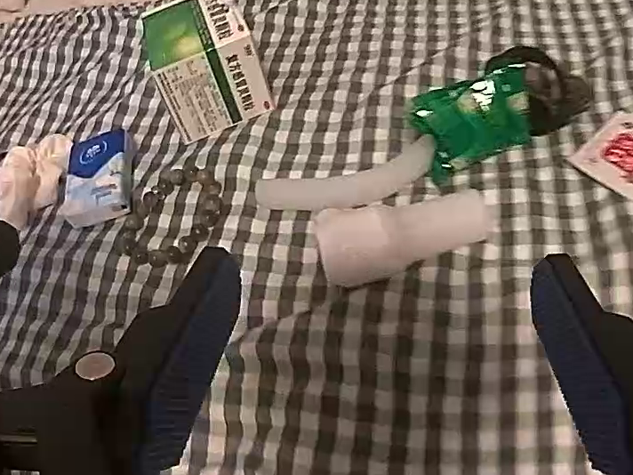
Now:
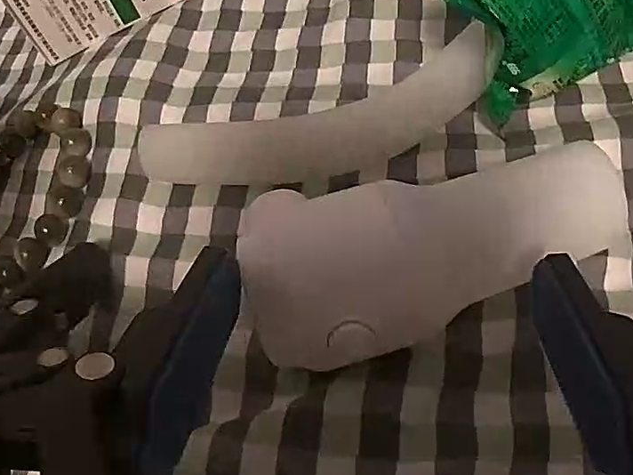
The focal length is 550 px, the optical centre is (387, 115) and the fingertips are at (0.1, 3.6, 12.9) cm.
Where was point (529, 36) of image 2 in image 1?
[450, 140]
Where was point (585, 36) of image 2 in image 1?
[481, 139]
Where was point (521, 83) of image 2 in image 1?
[448, 162]
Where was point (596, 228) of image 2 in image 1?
[475, 226]
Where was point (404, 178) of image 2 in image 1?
[389, 204]
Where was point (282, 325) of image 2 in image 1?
[333, 267]
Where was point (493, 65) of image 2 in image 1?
[434, 154]
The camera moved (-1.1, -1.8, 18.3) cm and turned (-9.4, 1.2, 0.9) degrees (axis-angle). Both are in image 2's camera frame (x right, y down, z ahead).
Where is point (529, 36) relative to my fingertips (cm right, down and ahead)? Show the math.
In image 1: (450, 140)
Lens distortion: small
Without the rotation = (450, 140) rotated by (9.4, -1.2, -0.9) degrees = (438, 49)
Parallax in x = 438 - 529 = -91 px
Pixels from centre = 438 - 387 = 51 px
Depth = (focal length * move right - pixels from centre * move ahead) / parallax = (550 * (-1.1) - 51 * 18.3) / (-91) = (-605 - 933.3) / (-91) = -1538.3 / (-91) = 16.9 cm
Right of the camera ≈ 4.5 cm
Down from the camera ≈ -2.5 cm
Offset = (right, down, depth) - fingertips = (4.5, -2.5, 16.9) - (0.1, 3.6, 12.9) = (4.4, -6.1, 4.0) cm
Between the fingers? no
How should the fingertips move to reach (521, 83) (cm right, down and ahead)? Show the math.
In image 1: (448, 162)
Lens distortion: small
Without the rotation = (448, 162) rotated by (9.4, -1.2, -0.9) degrees = (436, 71)
Parallax in x = 436 - 521 = -85 px
Pixels from centre = 436 - 387 = 49 px
Depth = (focal length * move right - pixels from centre * move ahead) / parallax = (550 * (-1.1) - 49 * 18.3) / (-85) = (-605 - 896.7) / (-85) = -1501.7 / (-85) = 17.7 cm
Right of the camera = (x - centre x) * depth / focal length = (521 - 387) * 17.7 / 550 = 4.3 cm
Down from the camera = (y - centre y) * depth / focal length = (83 - 115) * 17.7 / 550 = -1.0 cm
Offset = (right, down, depth) - fingertips = (4.3, -1.0, 17.7) - (0.1, 3.6, 12.9) = (4.2, -4.6, 4.8) cm
Between the fingers? no
